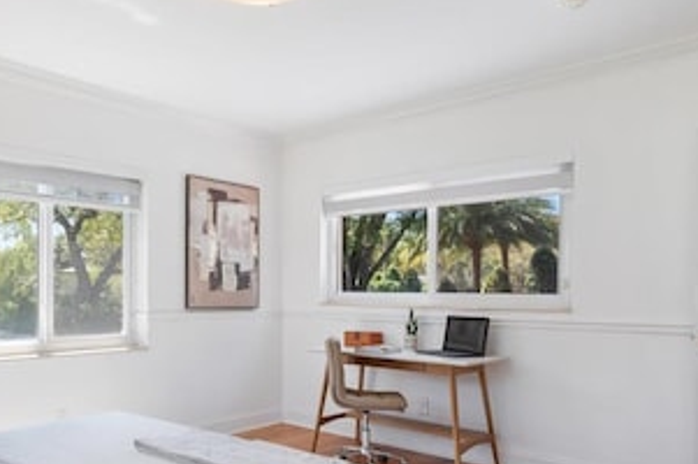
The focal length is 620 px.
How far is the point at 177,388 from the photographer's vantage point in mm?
4313

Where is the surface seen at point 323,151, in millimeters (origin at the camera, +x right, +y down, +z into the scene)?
(-255, -628, 5125)

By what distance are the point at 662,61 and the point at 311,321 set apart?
285 cm

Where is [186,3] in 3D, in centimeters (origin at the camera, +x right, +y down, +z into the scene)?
(-77, -104, 285)

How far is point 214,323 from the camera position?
4659 millimetres

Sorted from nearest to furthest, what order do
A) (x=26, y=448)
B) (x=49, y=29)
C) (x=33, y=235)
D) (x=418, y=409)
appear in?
1. (x=26, y=448)
2. (x=49, y=29)
3. (x=33, y=235)
4. (x=418, y=409)

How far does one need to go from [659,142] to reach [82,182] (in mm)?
3399

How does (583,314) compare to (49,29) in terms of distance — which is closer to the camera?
(49,29)

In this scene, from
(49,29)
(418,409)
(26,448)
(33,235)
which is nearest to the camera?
(26,448)

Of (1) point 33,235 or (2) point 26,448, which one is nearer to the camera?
(2) point 26,448

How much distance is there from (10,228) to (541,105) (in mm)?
3370

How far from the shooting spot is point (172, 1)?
2.82 m

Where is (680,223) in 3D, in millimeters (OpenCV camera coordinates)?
(1714, -13, 3733)

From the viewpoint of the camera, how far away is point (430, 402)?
4.40 m

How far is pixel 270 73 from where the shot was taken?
150 inches

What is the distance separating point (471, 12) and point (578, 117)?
122 cm

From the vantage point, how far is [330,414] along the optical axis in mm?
4884

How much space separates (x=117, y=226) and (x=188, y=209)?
1.87 ft

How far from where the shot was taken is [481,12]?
3195mm

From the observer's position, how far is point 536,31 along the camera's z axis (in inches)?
137

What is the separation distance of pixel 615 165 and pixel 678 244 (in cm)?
55

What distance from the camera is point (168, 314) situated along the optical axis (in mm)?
4298
